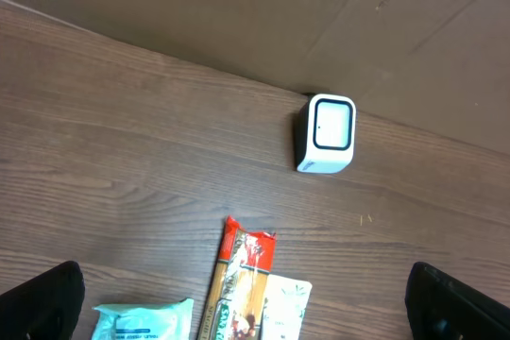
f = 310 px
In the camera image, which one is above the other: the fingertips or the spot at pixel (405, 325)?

The fingertips

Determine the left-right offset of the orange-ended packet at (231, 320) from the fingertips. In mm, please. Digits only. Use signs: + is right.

-12

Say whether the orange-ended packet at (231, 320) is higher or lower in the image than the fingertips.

Lower

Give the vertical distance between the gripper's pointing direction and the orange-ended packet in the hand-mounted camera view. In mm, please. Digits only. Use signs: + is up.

-306

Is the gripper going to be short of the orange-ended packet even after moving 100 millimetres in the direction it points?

Yes

